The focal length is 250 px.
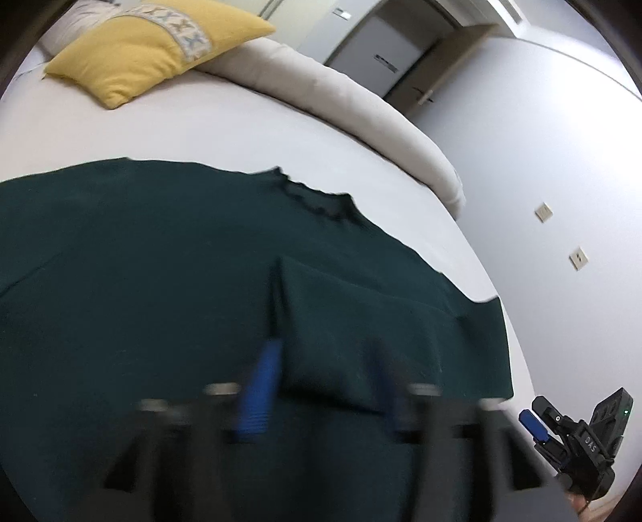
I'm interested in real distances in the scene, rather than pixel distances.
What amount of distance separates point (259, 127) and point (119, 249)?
312 millimetres

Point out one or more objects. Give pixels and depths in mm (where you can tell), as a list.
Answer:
- white bed (200, 133): 253 mm
- dark green sweater (140, 261): 144 mm
- yellow cushion (152, 43)
- long cream bolster (341, 105): 517 mm

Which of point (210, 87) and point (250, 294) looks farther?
point (210, 87)

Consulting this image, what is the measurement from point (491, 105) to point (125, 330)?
2.053 meters

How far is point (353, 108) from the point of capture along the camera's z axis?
0.525 meters

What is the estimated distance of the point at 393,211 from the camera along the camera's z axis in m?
0.410

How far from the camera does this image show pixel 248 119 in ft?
1.134

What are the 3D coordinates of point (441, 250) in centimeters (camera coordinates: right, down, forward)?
(23.9, -5.0, 43.6)

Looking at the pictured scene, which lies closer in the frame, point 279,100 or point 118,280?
point 118,280

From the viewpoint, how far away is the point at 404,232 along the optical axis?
1.251ft

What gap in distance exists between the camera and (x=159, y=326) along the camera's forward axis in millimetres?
129

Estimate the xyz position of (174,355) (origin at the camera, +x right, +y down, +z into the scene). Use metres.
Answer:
(-0.088, 0.048, 0.124)

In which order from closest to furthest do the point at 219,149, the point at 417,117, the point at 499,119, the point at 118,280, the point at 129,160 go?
the point at 118,280, the point at 129,160, the point at 219,149, the point at 499,119, the point at 417,117

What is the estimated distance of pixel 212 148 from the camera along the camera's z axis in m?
0.245

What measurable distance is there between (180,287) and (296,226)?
13.5 centimetres

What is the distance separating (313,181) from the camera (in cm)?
31.9

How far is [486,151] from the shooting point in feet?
3.782

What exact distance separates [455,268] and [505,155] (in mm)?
1284
